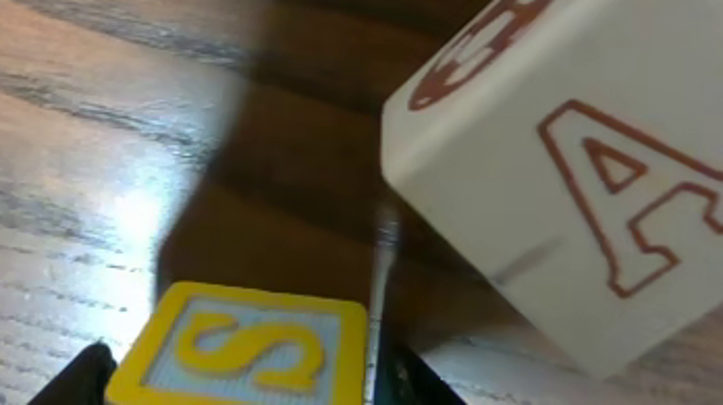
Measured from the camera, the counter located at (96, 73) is 3.6 in away.
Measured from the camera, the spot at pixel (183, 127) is 3.7 in away.
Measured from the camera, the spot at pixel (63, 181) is 3.8 in away.
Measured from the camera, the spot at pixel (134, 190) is 3.8 in away.
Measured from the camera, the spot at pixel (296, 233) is 3.9 in away.
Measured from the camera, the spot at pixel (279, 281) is 4.0 in away.
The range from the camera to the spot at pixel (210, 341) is 3.4 in.
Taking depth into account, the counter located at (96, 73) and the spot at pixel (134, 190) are 0.7 in apart.
